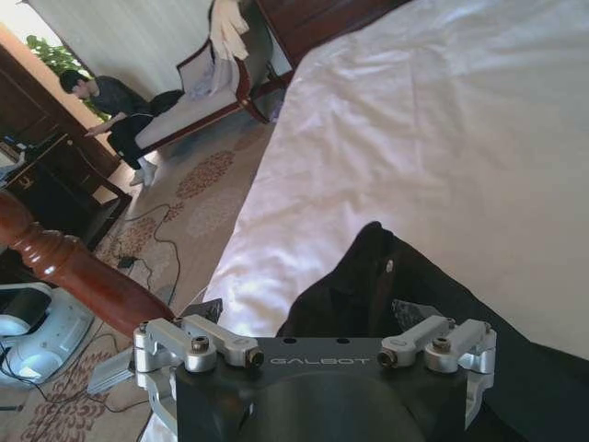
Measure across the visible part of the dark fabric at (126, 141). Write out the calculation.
Actual size ≈ 42.9 cm
Edges: (122, 159), (133, 116)
Size in the image = √((133 - 122)² + (159 - 116)²) = 44 px
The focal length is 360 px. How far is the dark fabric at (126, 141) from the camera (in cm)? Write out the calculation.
Depth = focal length × actual size / size in the image = 360 × 42.9 / 44 = 351.0 cm
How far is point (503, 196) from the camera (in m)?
0.479
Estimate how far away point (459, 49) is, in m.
0.832
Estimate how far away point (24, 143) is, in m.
2.899
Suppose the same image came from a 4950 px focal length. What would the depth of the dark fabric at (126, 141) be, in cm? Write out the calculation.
Depth = focal length × actual size / size in the image = 4950 × 42.9 / 44 = 4826.2 cm
